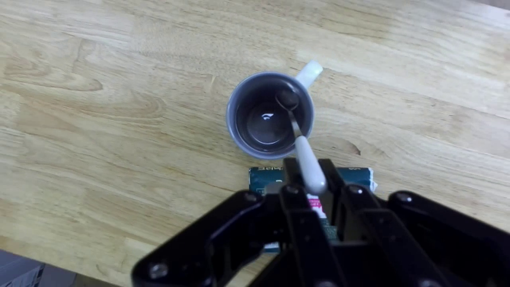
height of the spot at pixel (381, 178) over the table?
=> approx. 0.0cm
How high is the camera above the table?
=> approx. 40.5cm
